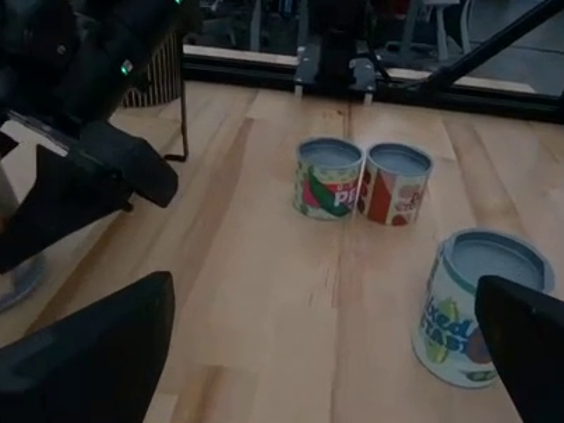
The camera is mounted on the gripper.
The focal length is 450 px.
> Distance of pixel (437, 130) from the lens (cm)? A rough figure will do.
64 centimetres
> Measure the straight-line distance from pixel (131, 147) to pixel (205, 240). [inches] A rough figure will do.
7 inches
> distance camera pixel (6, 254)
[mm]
247 millimetres
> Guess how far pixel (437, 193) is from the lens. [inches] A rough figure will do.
19 inches
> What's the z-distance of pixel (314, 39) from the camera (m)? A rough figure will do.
0.69 metres
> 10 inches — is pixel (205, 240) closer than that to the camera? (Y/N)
N
